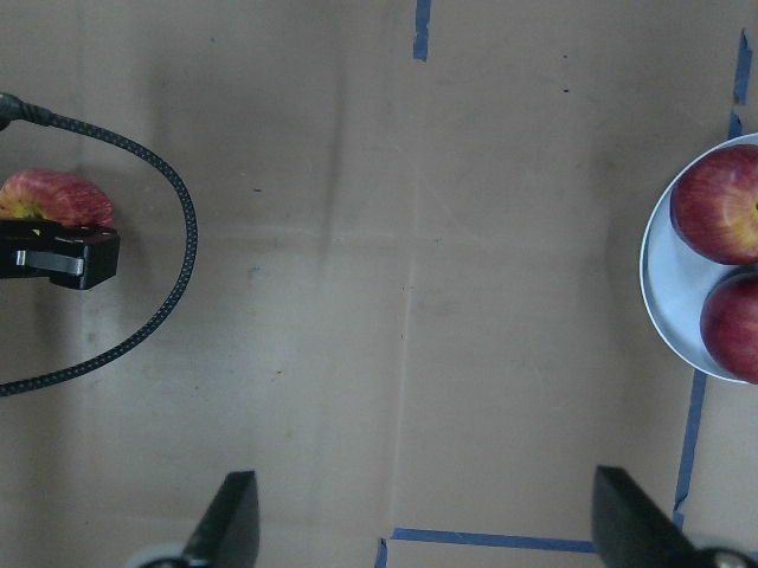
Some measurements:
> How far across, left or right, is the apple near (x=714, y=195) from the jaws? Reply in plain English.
196 mm right, approximately.
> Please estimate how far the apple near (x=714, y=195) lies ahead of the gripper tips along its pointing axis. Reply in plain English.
Something like 198 mm.
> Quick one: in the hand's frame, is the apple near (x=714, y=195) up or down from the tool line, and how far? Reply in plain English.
Nudge it 95 mm up.
